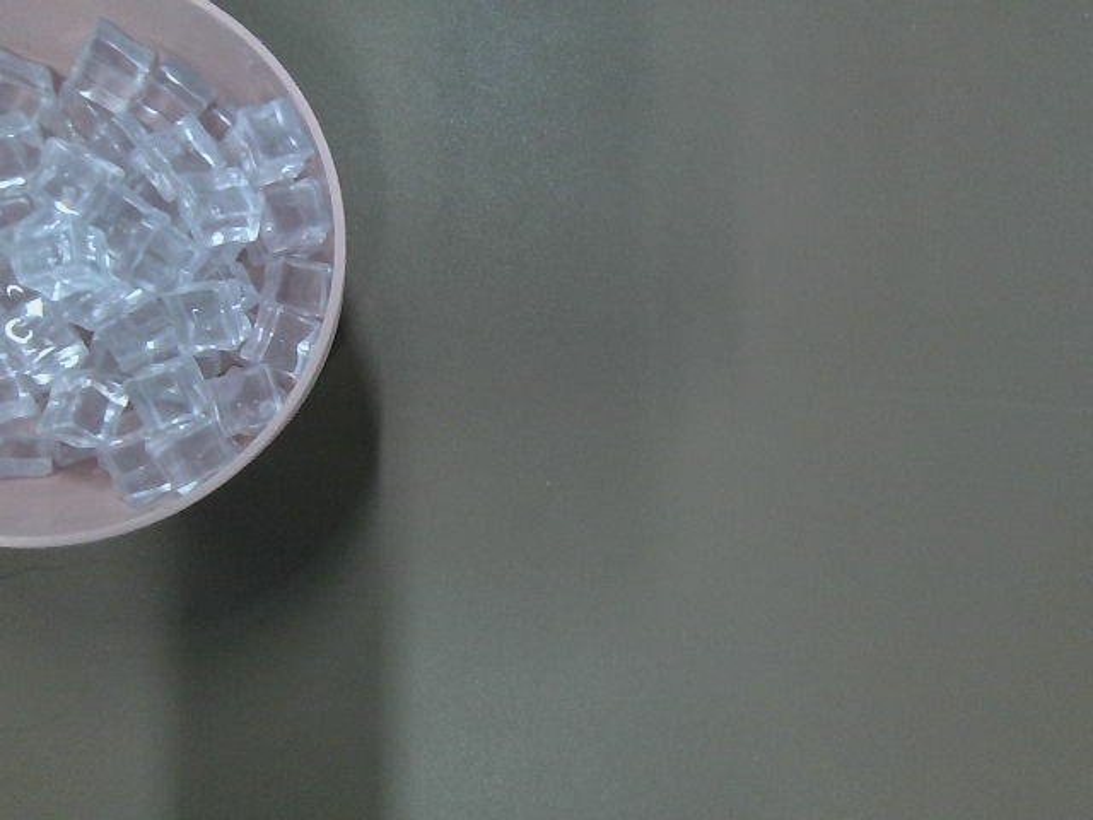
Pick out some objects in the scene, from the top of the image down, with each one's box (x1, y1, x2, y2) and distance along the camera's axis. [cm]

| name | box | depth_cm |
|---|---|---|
| pink bowl | [0, 0, 345, 548] | 29.6 |
| clear plastic ice cube | [65, 20, 155, 113] | 30.2 |
| clear plastic ice cube | [0, 48, 55, 120] | 30.3 |
| clear plastic ice cube | [132, 56, 217, 130] | 30.8 |
| clear plastic ice cube | [224, 97, 314, 186] | 28.5 |
| clear plastic ice cube | [0, 111, 43, 196] | 29.8 |
| clear plastic ice cube | [132, 114, 227, 202] | 30.4 |
| clear plastic ice cube | [29, 138, 123, 214] | 29.6 |
| clear plastic ice cube | [179, 167, 261, 248] | 30.1 |
| clear plastic ice cube | [261, 178, 331, 255] | 30.1 |
| clear plastic ice cube | [10, 208, 111, 301] | 28.6 |
| clear plastic ice cube | [261, 256, 333, 316] | 31.1 |
| clear plastic ice cube | [162, 282, 251, 354] | 30.2 |
| clear plastic ice cube | [94, 294, 179, 372] | 29.8 |
| clear plastic ice cube | [239, 302, 319, 379] | 30.7 |
| clear plastic ice cube | [125, 355, 213, 430] | 29.6 |
| clear plastic ice cube | [208, 366, 283, 436] | 29.8 |
| clear plastic ice cube | [38, 371, 126, 448] | 30.1 |
| clear plastic ice cube | [149, 419, 237, 494] | 28.8 |
| clear plastic ice cube | [0, 436, 53, 478] | 30.5 |

